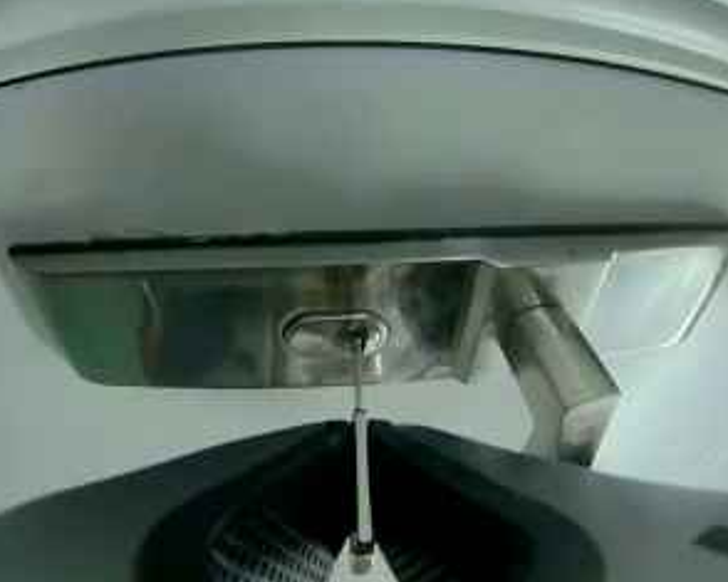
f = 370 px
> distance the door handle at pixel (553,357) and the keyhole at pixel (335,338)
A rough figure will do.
The distance is about 8 cm.
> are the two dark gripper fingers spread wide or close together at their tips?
The finger tips are close together.
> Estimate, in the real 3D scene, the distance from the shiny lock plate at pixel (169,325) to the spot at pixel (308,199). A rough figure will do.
7 cm or so.
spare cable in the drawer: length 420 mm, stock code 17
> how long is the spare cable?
420 mm
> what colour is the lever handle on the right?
silver
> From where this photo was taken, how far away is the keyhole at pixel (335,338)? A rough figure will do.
It's 14 cm away.
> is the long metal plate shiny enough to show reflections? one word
Yes
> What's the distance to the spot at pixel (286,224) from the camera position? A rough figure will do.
Looks like 12 cm.
